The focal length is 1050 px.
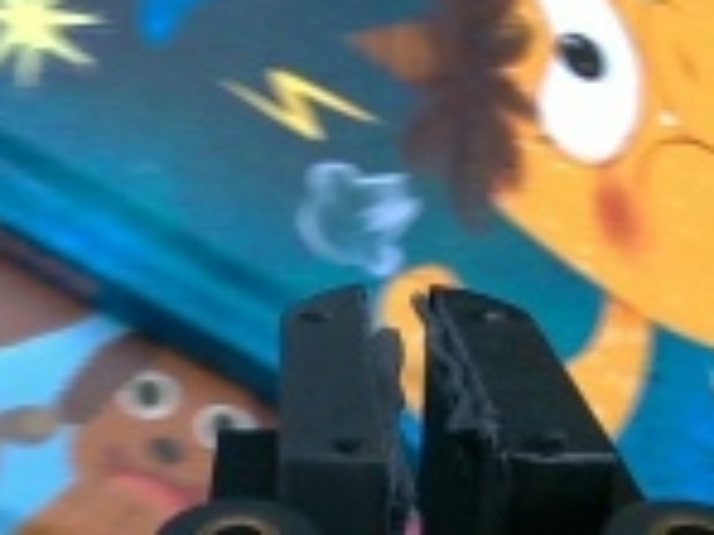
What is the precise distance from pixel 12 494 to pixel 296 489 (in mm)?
51

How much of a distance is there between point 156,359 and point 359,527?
5.6 centimetres

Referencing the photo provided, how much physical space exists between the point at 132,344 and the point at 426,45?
63 mm

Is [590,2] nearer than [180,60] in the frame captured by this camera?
No

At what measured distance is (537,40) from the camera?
0.538 ft

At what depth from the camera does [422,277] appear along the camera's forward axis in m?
0.14

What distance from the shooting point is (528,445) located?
7.8cm

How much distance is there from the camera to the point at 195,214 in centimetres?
12.9

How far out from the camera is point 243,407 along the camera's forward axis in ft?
0.42

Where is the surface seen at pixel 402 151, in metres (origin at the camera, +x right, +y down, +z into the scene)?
(0.006, -0.015, 0.145)

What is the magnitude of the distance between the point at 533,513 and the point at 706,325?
85mm

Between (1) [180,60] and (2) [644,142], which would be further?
(2) [644,142]

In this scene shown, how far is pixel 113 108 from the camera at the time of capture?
0.428ft

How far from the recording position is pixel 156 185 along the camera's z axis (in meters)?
0.13

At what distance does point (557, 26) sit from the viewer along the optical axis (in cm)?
16.7

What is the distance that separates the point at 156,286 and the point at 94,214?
0.037 feet

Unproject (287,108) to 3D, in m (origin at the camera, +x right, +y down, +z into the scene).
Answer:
(-0.009, -0.021, 0.140)

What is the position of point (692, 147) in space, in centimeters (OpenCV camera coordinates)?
(5.1, -1.8, 16.7)

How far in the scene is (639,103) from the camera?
0.17 meters

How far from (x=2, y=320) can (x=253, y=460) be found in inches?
1.92
